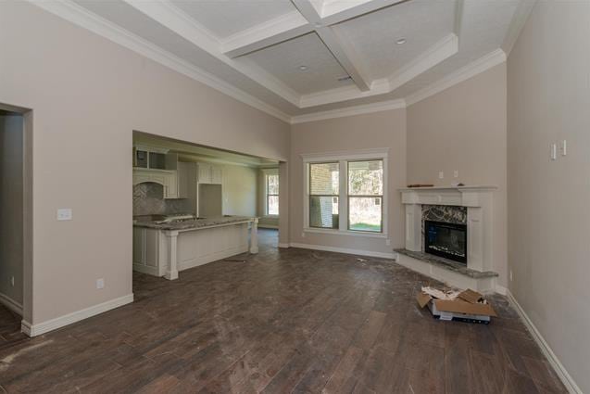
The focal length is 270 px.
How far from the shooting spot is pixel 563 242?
206cm

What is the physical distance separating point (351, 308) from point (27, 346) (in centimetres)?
317

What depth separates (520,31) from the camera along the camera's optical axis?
3.05 meters

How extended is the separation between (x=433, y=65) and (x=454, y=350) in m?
3.84

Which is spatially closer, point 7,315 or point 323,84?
point 7,315

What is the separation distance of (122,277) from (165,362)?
1.57 meters

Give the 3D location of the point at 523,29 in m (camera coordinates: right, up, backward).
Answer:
(2.54, 1.86, -2.97)

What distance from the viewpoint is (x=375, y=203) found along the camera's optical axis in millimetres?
5903

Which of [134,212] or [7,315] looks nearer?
[7,315]

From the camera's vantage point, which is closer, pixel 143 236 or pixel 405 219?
pixel 143 236

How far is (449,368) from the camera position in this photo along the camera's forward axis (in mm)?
2111

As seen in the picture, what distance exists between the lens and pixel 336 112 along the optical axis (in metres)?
6.19

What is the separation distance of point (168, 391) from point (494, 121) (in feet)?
15.7

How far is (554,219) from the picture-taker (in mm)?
2213

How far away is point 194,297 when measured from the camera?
11.6 feet

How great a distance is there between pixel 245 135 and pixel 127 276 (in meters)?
3.15

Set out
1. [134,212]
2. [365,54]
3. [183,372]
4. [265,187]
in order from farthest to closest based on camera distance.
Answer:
[265,187] > [134,212] > [365,54] > [183,372]

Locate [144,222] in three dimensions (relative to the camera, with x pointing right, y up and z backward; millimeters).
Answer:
(-2594, -447, -4630)

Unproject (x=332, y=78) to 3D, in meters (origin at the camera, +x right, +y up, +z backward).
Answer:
(0.70, 2.22, -5.01)

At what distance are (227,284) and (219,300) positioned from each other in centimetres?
62

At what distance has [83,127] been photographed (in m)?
2.90

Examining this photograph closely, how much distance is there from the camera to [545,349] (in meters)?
2.29

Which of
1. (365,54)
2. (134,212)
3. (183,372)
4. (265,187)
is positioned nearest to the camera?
(183,372)
